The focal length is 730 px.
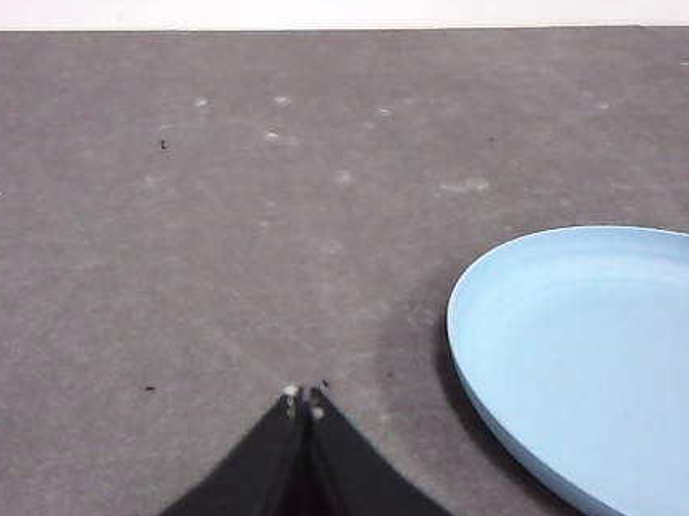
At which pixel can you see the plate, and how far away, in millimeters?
(647, 376), 320 millimeters

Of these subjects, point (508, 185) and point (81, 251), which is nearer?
point (81, 251)

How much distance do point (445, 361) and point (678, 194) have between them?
24.1 cm

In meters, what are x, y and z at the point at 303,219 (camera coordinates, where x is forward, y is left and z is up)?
(0.420, 0.024, 0.022)

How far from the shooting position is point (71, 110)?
528 millimetres

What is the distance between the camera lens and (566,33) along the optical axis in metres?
0.767

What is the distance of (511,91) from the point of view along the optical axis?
61.6 centimetres

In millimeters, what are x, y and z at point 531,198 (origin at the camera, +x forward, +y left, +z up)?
(461, -115, 37)

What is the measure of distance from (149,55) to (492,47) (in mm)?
323

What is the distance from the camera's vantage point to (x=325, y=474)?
0.319 feet

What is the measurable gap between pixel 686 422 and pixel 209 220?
253 millimetres

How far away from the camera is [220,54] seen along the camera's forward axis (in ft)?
2.154

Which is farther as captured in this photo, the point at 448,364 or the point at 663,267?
the point at 663,267

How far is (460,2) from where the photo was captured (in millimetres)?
750

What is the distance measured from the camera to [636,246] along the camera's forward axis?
0.384m

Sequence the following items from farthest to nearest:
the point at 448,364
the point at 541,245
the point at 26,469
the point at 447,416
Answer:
the point at 541,245 > the point at 448,364 > the point at 447,416 > the point at 26,469

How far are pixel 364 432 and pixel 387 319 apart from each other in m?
0.074

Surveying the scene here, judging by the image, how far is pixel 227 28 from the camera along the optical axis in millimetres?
716
